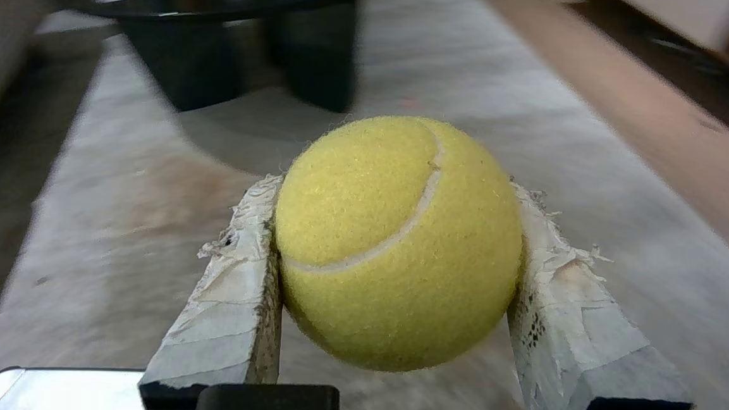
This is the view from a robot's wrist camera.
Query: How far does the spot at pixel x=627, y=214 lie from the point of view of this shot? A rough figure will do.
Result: approx. 95 cm
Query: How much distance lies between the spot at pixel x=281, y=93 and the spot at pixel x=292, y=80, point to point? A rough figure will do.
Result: approx. 9 cm
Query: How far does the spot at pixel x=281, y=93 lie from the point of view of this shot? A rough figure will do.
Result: approx. 131 cm
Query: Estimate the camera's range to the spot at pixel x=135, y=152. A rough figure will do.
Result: approx. 114 cm
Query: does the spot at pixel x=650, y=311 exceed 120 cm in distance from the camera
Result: nope
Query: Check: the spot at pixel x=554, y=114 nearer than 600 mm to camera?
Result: nope
